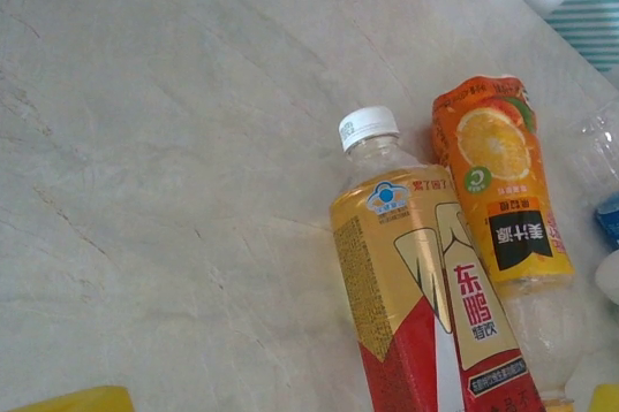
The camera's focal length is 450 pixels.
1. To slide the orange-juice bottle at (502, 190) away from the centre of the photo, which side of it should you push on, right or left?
left
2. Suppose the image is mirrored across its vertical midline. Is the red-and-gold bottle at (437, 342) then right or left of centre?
left
